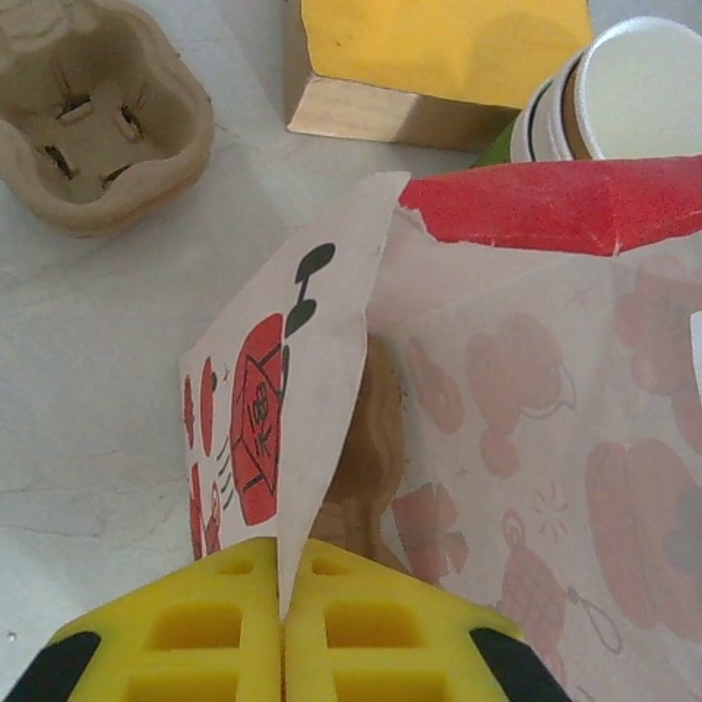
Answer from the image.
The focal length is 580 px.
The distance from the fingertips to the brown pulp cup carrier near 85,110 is 0.294 meters.
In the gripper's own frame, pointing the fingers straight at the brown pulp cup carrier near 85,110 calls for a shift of 0.104 meters to the left and 0.055 meters up.
